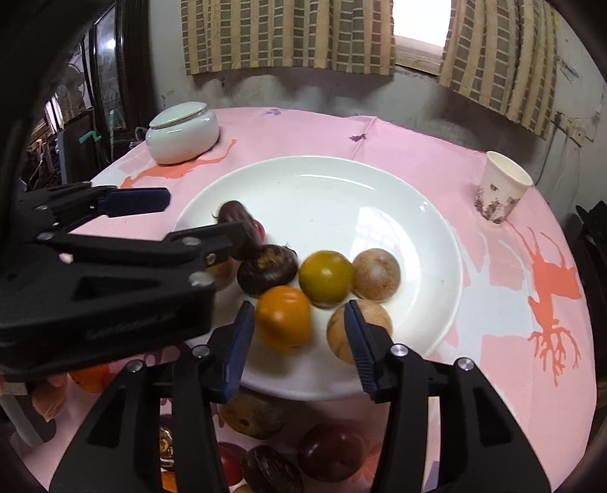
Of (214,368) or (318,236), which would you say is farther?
(318,236)

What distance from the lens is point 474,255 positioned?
0.201 meters

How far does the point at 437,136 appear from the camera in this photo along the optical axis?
0.725 metres

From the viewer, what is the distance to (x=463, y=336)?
0.488 ft

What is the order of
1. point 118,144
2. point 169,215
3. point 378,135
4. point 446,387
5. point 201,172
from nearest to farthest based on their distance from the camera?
point 446,387 → point 169,215 → point 201,172 → point 378,135 → point 118,144

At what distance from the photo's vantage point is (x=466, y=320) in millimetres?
157

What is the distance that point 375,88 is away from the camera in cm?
69.6

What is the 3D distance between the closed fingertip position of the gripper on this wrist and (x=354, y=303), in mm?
32

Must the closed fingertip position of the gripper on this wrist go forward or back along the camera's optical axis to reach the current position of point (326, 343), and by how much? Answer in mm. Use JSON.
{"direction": "forward", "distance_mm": 21}

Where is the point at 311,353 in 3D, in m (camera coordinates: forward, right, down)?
(0.145, 0.007, 0.071)

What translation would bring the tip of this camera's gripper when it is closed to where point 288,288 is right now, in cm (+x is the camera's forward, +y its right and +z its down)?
(0.9, -0.9, -1.2)

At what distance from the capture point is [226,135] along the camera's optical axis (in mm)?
384

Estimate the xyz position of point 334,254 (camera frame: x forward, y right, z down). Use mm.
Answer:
(157, 23, 4)

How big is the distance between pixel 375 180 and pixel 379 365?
221 mm

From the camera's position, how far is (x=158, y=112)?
1.090m

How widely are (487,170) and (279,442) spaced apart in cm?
33.5

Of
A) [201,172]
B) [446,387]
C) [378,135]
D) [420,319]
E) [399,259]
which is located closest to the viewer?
[446,387]

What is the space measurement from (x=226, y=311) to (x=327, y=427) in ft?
0.360

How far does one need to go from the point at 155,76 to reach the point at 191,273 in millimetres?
1575

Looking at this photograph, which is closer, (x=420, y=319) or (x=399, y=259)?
(x=420, y=319)

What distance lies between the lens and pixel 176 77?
2.933 ft

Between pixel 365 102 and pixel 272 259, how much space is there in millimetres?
863

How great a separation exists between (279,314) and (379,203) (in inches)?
6.81

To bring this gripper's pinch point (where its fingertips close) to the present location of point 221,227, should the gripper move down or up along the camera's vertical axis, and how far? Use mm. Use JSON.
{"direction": "up", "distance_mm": 47}

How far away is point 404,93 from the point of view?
66.1 cm

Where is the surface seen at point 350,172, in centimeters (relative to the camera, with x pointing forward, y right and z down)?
(26.0, 5.9, -8.8)

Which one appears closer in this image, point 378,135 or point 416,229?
point 416,229
